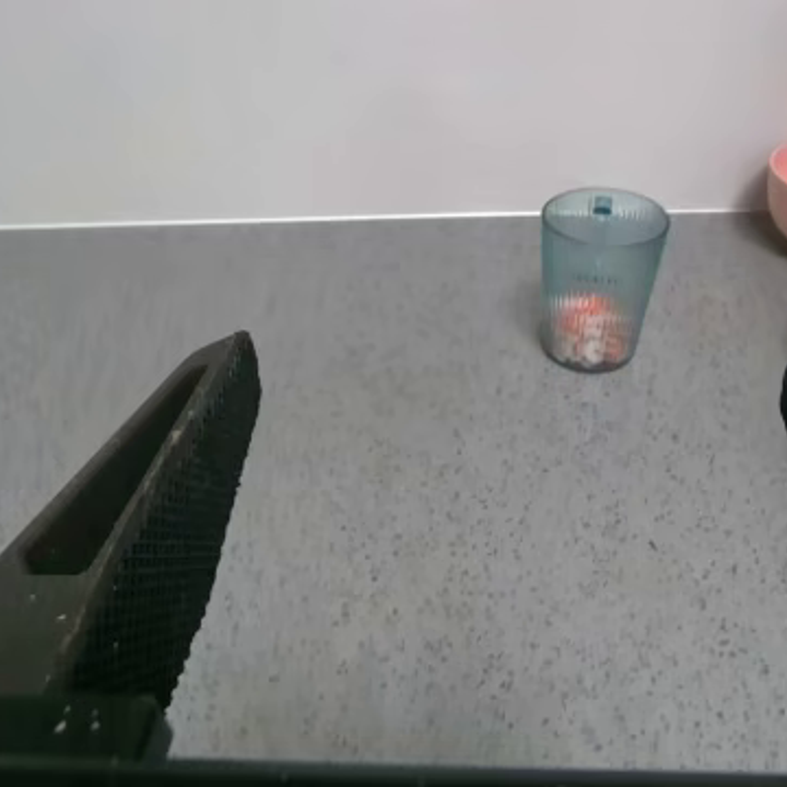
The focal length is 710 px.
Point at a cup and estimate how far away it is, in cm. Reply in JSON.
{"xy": [604, 278], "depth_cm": 45.4}
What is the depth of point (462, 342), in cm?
54.4
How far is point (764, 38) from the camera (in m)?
0.605
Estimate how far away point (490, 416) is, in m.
0.482
